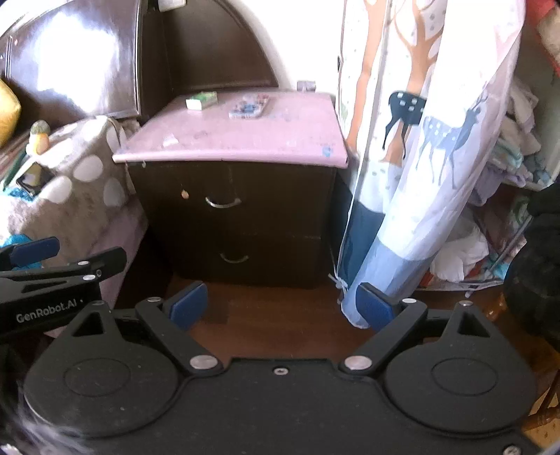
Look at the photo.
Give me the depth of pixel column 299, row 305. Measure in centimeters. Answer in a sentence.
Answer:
Relative to the camera, pixel column 299, row 305 sits at a depth of 72.5 cm.
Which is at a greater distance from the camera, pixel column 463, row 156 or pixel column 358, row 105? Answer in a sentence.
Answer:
Between pixel column 463, row 156 and pixel column 358, row 105, the more distant from the lens is pixel column 358, row 105.
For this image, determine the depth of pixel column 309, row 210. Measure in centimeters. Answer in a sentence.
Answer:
Measured from the camera, pixel column 309, row 210 is 51.5 cm away.
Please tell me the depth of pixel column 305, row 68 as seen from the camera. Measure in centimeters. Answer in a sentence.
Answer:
Seen from the camera, pixel column 305, row 68 lies at a depth of 64.5 cm.
